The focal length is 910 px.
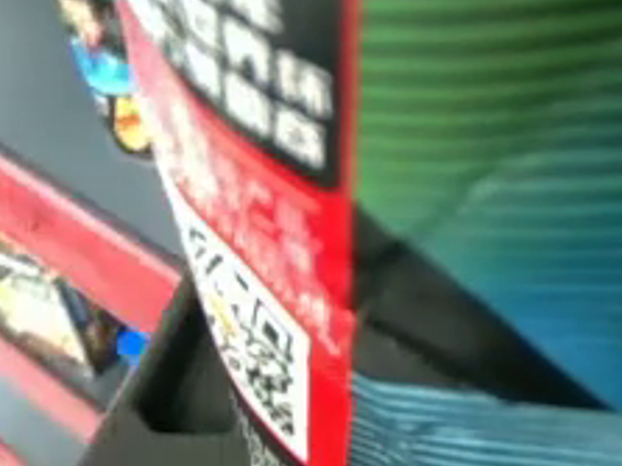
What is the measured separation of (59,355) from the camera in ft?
2.92

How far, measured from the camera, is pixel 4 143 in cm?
47.8

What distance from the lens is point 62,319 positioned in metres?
0.83

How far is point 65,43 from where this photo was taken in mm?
524

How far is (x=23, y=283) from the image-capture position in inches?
32.63

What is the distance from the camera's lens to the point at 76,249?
448 mm
